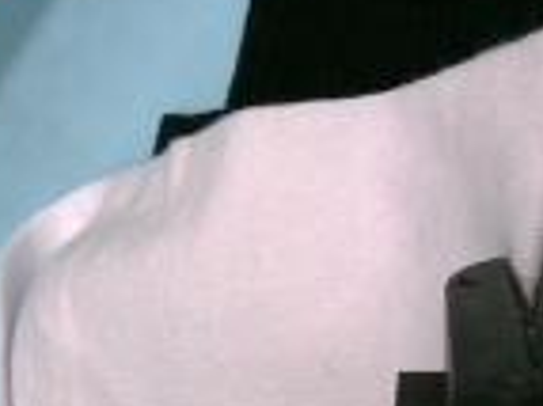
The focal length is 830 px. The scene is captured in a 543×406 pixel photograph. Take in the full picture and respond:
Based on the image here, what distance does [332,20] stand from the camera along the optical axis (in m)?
0.167

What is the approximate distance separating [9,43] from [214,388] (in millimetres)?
120

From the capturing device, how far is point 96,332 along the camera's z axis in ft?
0.520

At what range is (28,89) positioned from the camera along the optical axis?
0.734 feet

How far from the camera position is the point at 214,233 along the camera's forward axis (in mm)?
144

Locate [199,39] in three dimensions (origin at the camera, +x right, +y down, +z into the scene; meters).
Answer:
(-0.015, -0.037, 0.201)

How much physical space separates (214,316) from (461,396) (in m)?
0.073

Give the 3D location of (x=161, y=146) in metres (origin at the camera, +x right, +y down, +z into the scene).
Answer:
(-0.023, -0.012, 0.191)

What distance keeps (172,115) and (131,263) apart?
0.052 metres

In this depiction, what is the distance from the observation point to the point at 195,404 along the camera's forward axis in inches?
5.66

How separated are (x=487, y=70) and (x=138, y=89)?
118mm

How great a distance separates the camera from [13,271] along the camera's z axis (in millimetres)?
186

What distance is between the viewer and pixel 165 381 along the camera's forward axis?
0.486ft

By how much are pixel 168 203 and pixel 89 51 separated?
77mm

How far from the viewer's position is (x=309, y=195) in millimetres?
126

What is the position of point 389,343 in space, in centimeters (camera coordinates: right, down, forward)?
(1.5, 1.8, 10.6)

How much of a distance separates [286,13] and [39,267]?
0.072 metres

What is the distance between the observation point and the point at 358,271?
0.112 metres
